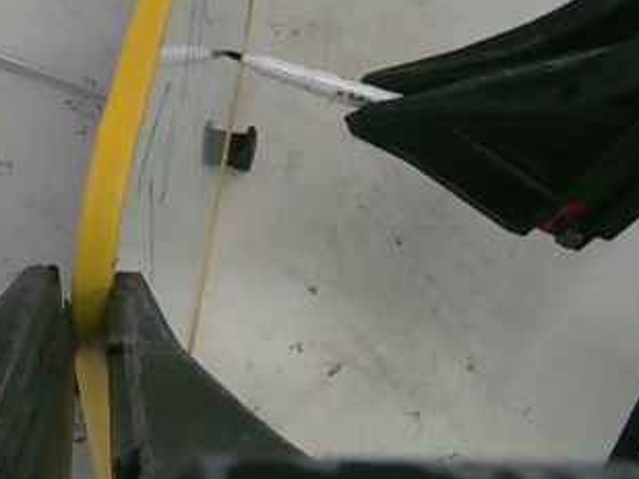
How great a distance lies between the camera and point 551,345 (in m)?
0.597

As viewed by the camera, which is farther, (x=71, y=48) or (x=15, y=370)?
(x=71, y=48)

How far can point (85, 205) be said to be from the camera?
0.420 feet

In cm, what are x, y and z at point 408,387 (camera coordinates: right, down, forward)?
(4.5, 8.0, 51.7)

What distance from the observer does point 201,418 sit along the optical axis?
0.085m

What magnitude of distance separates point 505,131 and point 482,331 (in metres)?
0.243

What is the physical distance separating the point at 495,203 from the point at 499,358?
21.7 centimetres

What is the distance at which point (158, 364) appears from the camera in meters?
0.098

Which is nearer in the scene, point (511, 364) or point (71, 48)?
point (71, 48)

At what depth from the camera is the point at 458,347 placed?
1.810 feet

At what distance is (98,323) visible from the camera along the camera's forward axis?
128 millimetres

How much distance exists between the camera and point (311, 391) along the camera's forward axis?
48.0 centimetres

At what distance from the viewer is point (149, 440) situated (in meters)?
0.078

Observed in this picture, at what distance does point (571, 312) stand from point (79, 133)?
34.0 centimetres

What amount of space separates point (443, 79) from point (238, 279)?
0.559 feet

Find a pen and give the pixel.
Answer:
[305,75]

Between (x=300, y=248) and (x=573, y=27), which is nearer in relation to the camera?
(x=573, y=27)

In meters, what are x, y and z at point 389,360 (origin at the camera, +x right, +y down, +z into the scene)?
(0.035, 0.066, 0.518)
